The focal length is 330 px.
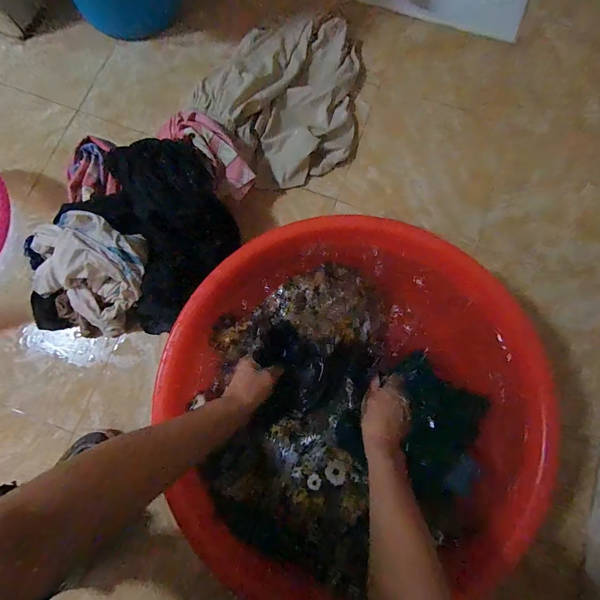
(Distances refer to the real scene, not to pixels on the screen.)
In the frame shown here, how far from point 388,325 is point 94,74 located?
80.4 cm

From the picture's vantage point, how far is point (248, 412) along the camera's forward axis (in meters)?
0.47

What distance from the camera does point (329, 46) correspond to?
0.71 m

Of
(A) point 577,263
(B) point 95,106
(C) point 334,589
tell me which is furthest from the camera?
(B) point 95,106

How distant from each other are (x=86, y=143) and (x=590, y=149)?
1.01 meters

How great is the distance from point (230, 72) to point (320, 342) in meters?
0.58

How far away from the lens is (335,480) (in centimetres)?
42.7

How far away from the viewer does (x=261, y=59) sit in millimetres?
670

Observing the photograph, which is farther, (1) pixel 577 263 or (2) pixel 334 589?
(1) pixel 577 263

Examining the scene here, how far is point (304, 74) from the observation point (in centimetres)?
71.8

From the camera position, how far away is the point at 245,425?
464 millimetres

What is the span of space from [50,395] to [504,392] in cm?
76.2

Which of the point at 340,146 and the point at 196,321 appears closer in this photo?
the point at 196,321

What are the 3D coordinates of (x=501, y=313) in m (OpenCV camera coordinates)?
(0.294, 0.020, 0.478)

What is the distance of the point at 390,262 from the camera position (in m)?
0.51

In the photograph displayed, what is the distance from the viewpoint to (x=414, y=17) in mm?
784

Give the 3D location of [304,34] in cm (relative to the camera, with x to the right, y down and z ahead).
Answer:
(1.0, -57.1, 70.3)

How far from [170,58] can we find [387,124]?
49.9cm

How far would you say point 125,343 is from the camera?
2.044 ft

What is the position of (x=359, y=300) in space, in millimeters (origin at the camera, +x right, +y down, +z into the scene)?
(94, 0, 518)

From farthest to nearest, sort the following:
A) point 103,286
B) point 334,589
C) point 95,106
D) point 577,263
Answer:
point 95,106, point 577,263, point 103,286, point 334,589

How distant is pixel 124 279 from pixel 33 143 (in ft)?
1.42

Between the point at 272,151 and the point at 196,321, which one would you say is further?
the point at 272,151
